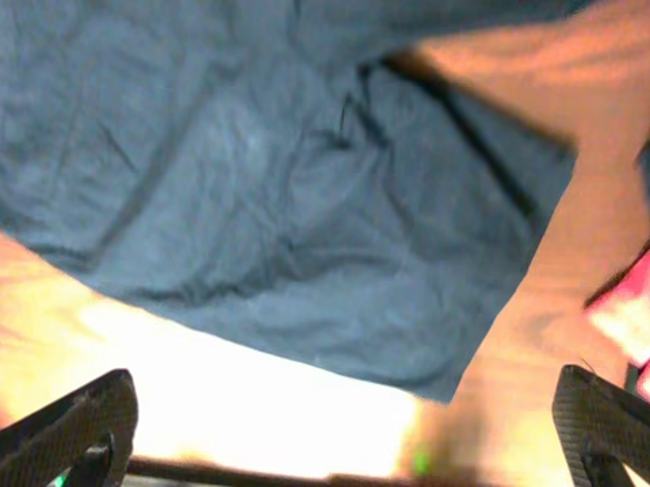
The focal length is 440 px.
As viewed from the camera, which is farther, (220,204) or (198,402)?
(198,402)

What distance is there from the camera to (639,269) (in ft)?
1.066

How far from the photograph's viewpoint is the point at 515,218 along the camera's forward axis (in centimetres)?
33.9

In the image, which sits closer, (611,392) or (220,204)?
(611,392)

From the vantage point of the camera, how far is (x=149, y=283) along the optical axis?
15.78 inches

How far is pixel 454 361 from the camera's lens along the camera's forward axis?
1.247 ft

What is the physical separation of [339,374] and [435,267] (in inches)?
5.24

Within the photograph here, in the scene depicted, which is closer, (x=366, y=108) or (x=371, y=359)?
(x=366, y=108)

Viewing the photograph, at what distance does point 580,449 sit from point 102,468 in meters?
0.093

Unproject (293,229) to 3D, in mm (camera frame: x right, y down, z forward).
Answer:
(-26, -12, 370)

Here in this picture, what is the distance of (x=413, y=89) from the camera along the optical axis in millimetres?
324

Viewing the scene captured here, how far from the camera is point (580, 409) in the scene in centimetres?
8.4

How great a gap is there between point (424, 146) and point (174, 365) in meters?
0.310

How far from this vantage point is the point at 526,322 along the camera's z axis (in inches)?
14.27

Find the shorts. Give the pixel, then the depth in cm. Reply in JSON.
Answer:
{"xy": [263, 203], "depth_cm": 36.8}

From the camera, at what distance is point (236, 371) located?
0.422 m

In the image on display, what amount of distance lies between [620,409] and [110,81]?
1.302ft

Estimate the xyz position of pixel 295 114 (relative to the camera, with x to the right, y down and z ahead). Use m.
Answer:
(-0.022, -0.101, 0.344)
